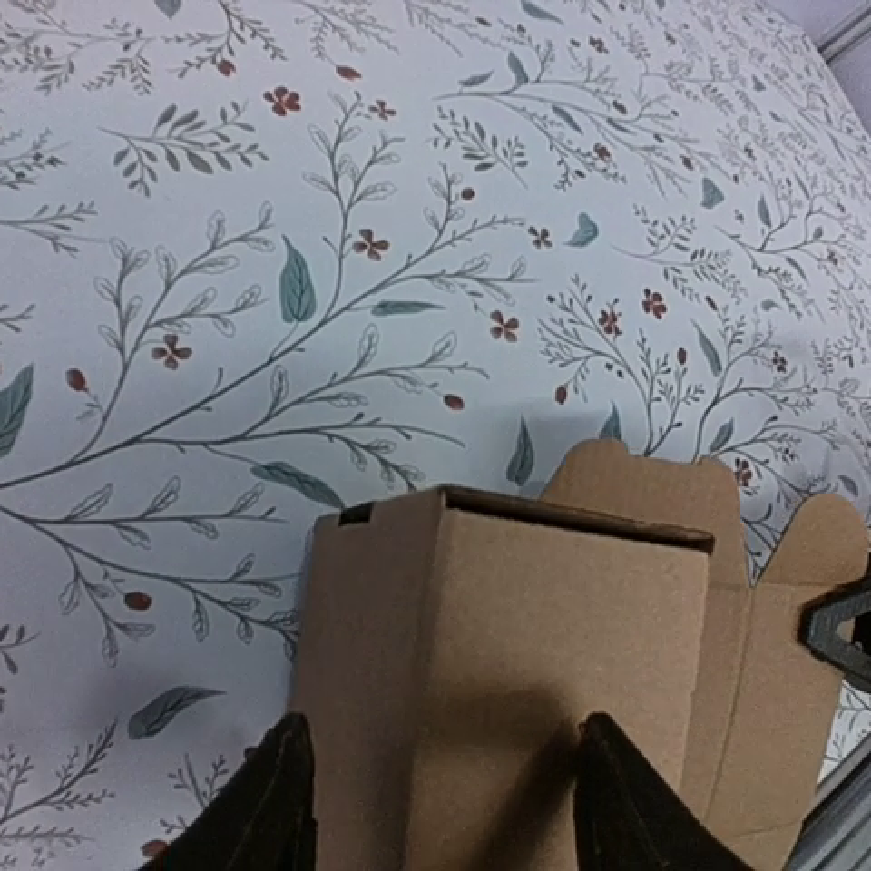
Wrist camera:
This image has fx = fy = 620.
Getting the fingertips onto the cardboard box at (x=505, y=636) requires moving 0.9 cm right, 1.5 cm up and 1.1 cm forward.
